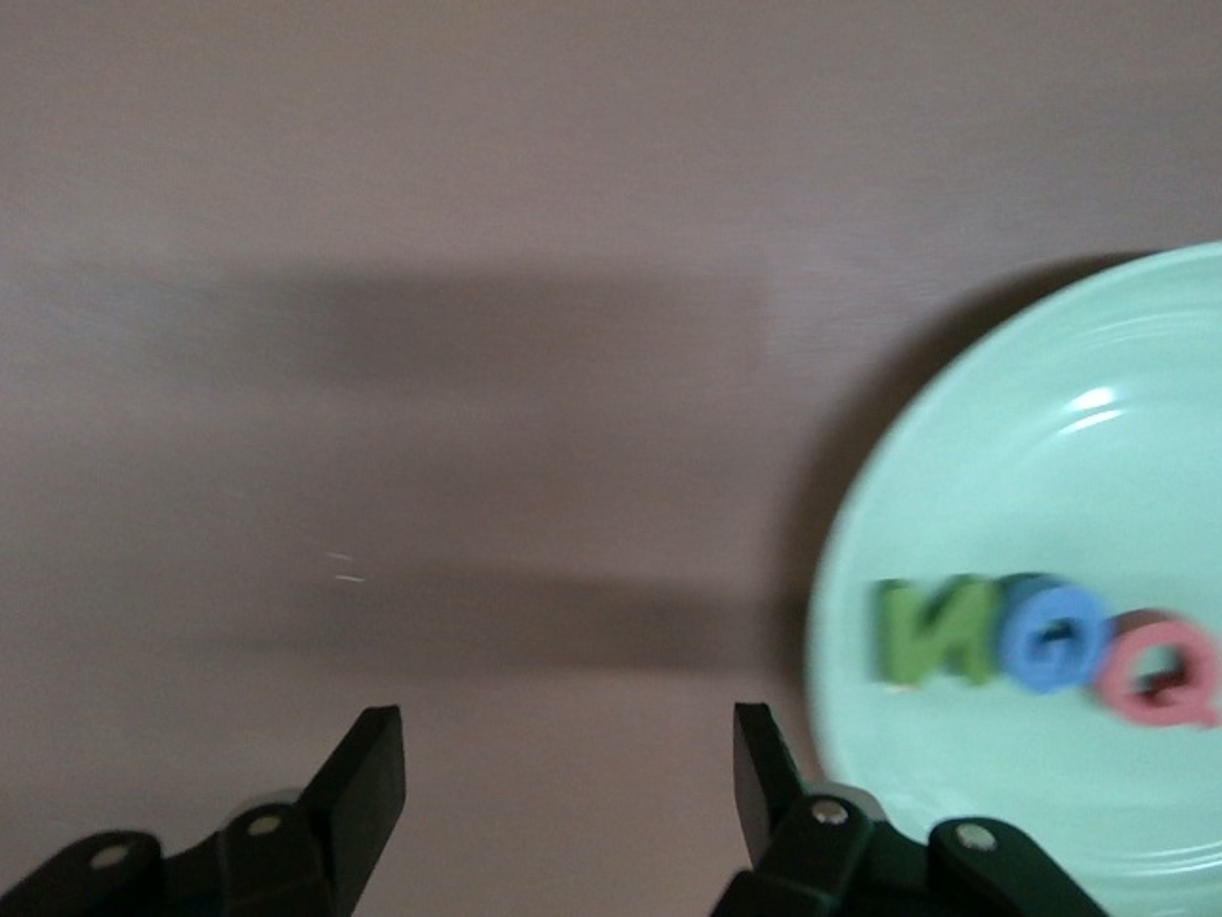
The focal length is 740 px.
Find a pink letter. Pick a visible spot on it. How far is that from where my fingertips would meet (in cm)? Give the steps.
Where the fingertips would meet: pixel (567, 730), depth ≈ 16.4 cm
Pink letter: pixel (1177, 696), depth ≈ 20.3 cm
Forward = object depth - fingertip depth = 20.3 - 16.4 = 3.9 cm
Right of the fingertips ≈ 16.7 cm
Down from the fingertips ≈ 0.6 cm
Distance = √(forward² + right² + down²) = √(3.9² + 16.7² + 0.6²) = 17.2 cm
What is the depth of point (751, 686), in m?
0.217
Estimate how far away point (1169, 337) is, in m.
0.187
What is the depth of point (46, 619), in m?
0.226
